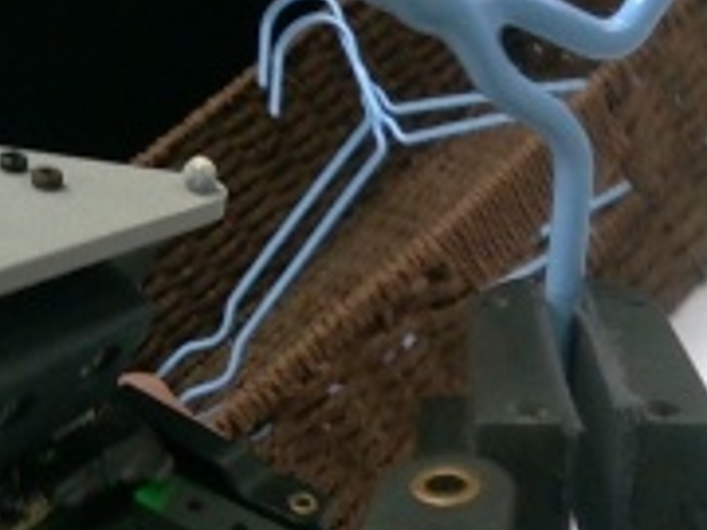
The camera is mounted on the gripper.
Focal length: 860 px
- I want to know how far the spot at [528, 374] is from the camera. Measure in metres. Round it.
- It's roughly 0.08 metres from the lens.
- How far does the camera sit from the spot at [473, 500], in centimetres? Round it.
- The spot at [473, 500] sits about 6 centimetres away.
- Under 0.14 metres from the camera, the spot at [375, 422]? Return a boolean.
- false
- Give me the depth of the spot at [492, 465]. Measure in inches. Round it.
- I'd say 3 inches.
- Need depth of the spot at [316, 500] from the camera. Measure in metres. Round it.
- Around 0.17 metres.
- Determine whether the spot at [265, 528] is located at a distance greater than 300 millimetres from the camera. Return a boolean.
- false
